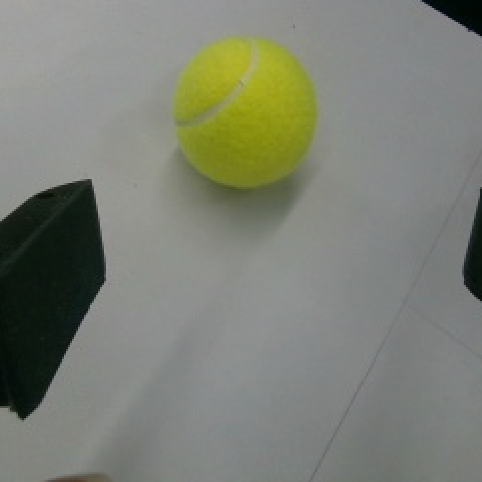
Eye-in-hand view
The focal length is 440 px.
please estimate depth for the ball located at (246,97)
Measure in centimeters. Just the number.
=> 17
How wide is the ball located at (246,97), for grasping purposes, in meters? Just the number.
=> 0.06
